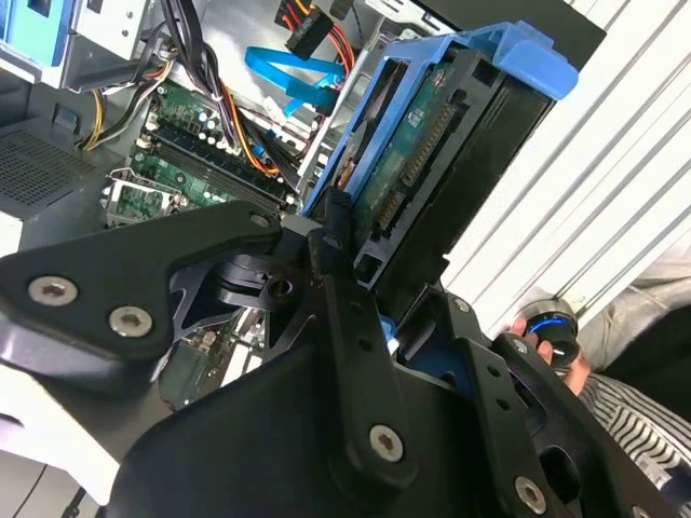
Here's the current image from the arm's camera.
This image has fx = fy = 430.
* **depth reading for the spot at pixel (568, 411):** 0.097 meters
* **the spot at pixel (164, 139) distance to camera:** 0.387 meters
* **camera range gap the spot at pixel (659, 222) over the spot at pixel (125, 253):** 0.369 meters
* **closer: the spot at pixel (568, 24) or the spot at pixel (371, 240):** the spot at pixel (371, 240)
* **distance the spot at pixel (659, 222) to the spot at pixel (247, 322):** 0.440 meters
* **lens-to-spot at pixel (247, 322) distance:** 0.424 meters
